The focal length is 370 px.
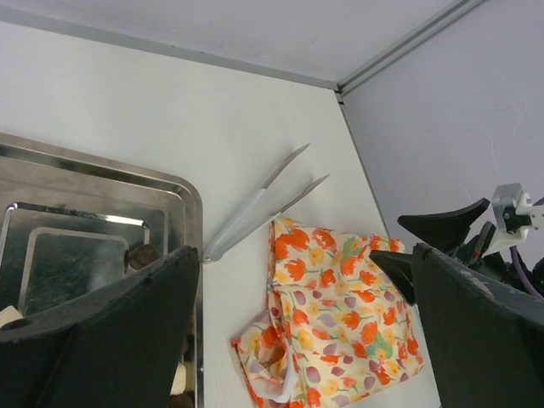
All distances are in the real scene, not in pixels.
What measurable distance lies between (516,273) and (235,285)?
0.338 m

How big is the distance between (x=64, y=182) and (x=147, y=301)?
1.141 feet

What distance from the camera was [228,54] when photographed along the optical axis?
640 mm

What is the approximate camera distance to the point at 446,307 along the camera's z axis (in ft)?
0.346

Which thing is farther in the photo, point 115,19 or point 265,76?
point 265,76

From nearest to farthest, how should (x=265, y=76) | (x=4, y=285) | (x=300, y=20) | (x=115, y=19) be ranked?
(x=4, y=285)
(x=115, y=19)
(x=300, y=20)
(x=265, y=76)

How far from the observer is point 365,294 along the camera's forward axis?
617 millimetres

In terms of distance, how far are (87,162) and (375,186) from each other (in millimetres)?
647

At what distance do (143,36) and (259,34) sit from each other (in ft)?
0.606

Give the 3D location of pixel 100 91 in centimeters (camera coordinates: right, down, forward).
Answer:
(-20.4, -13.5, 46.1)

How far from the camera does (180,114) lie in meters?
0.526

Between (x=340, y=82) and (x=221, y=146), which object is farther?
(x=340, y=82)

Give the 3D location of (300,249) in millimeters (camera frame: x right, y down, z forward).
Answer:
(44, 68, 545)

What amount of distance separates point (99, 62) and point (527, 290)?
564mm

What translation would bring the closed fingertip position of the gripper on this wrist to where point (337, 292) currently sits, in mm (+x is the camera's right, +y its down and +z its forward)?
(93, 124, 437)

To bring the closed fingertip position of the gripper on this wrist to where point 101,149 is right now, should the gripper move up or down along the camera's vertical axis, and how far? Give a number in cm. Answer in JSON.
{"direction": "up", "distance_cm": 8.1}

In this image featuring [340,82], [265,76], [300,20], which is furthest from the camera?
[340,82]

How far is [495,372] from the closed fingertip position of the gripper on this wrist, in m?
0.082

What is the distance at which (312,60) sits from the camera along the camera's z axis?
29.50 inches

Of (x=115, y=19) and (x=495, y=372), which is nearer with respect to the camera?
(x=495, y=372)

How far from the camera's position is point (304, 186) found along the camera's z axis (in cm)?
64.9

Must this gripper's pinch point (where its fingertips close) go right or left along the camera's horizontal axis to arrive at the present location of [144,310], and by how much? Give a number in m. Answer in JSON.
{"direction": "left", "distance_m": 0.047}

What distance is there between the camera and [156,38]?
1.811ft

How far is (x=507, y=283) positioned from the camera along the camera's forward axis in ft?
1.257

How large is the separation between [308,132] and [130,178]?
37.3 cm

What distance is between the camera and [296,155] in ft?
2.095

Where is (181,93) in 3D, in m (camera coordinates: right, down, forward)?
(-0.128, -0.159, 0.540)
